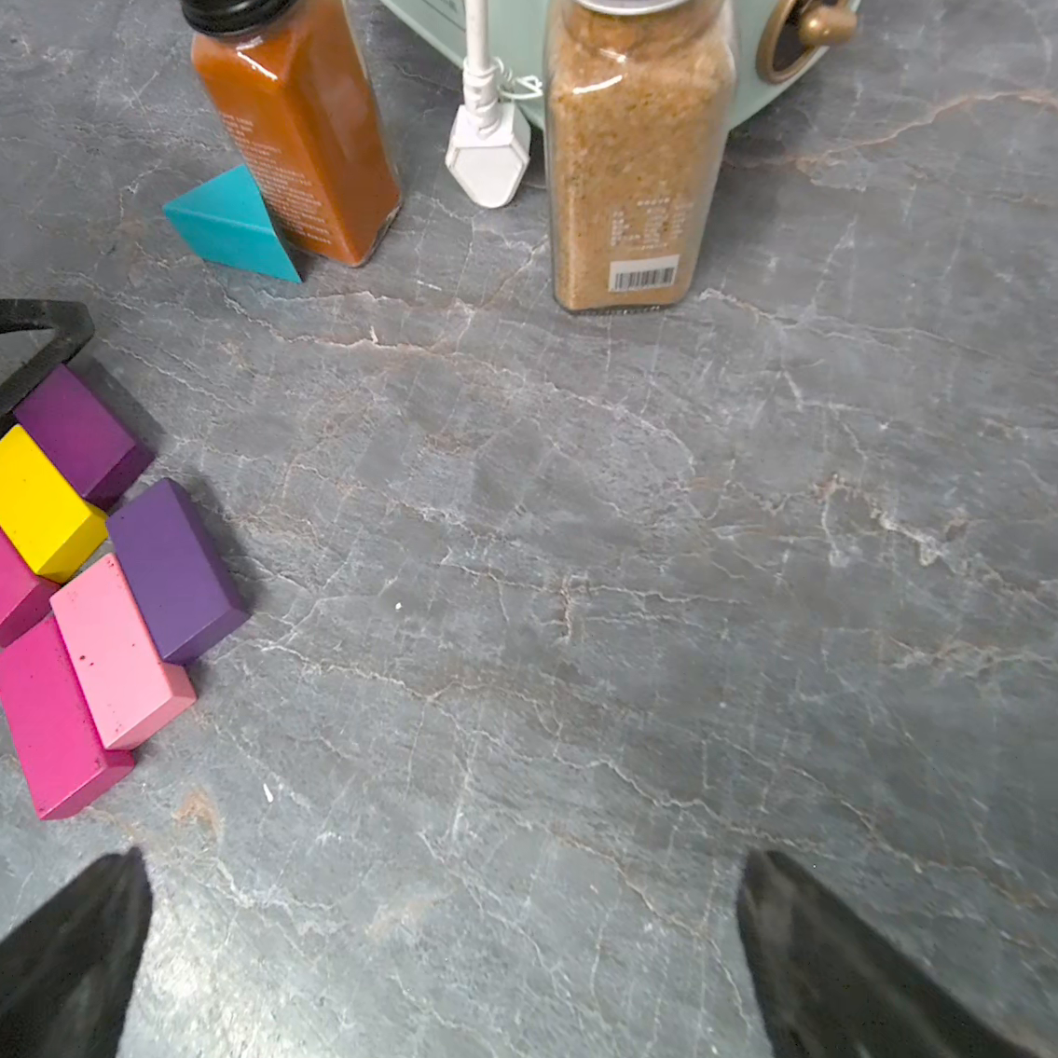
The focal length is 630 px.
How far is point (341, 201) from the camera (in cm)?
23.8
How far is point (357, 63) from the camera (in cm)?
21.5
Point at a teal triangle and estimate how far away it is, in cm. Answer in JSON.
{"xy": [216, 216], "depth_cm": 25.5}
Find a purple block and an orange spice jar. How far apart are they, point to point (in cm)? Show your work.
Purple block: at (192, 609), depth ≈ 21.9 cm
Orange spice jar: at (279, 65), depth ≈ 19.3 cm
Difference across the image ≈ 16.4 cm
Depth difference = 21.9 - 19.3 = 2.6 cm
Straight-line distance = √(difference across the image² + depth difference²) = √(16.4² + 2.6²) = 16.6 cm
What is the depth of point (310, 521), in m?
0.237
